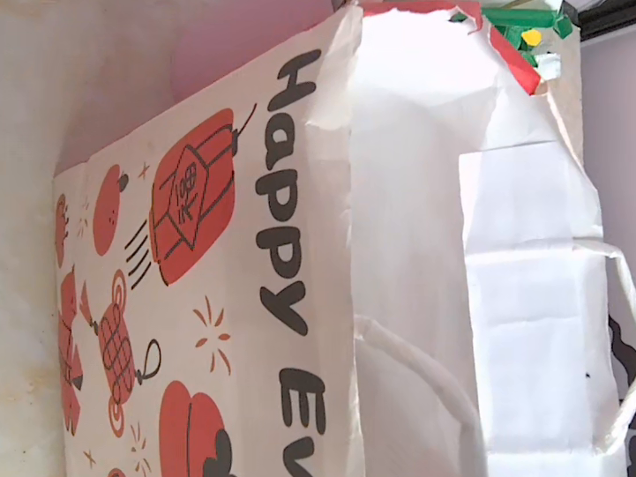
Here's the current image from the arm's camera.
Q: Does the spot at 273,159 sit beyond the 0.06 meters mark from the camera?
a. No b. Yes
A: b.
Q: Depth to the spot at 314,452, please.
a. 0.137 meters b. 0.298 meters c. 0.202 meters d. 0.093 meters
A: a.
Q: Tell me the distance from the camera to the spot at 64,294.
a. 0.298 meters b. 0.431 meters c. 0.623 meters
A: a.
